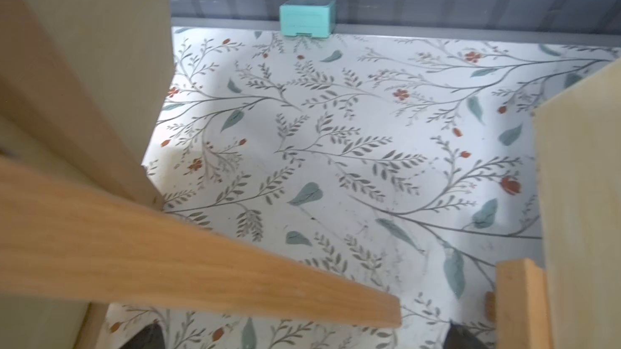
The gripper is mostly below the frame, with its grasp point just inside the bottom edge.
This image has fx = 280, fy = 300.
Input: lateral/vertical alignment correction for the small teal box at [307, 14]
Answer in a sentence.
Output: The lateral and vertical move bringing the gripper in line with the small teal box is 0.1 inches left and 4.1 inches up.
Input: If the end effector travels 4.7 inches straight along where it's pointed, does it stop short of the small teal box? Write 1 for yes and 0 for no.
Output: 1
